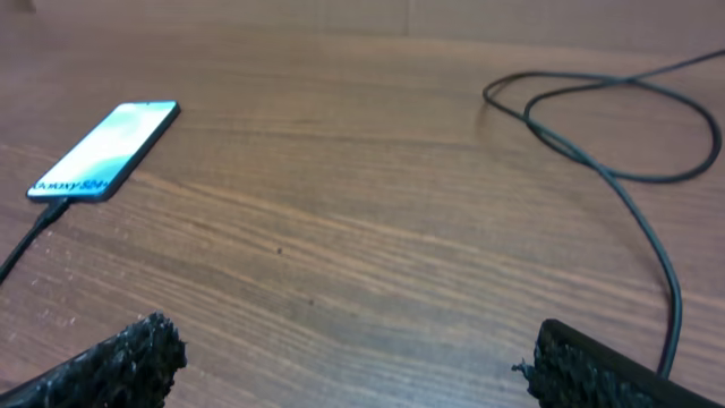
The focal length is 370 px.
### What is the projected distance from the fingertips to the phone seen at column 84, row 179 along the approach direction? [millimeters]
Around 229 mm.

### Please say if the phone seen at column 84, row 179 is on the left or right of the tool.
Left.

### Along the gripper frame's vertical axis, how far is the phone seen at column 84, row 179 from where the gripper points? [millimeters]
Down by 45 mm.

